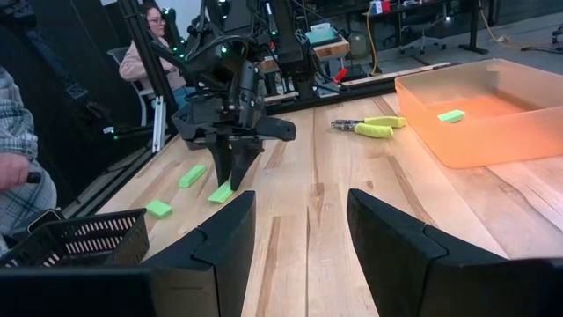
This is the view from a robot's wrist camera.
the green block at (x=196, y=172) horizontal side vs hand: Left.
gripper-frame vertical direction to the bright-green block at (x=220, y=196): Down.
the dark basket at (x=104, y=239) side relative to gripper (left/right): Left.
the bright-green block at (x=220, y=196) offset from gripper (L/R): Left: 10.2 centimetres.
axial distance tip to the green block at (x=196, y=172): 38.7 centimetres.
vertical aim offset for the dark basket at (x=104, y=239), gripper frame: Down: 16.9 centimetres.
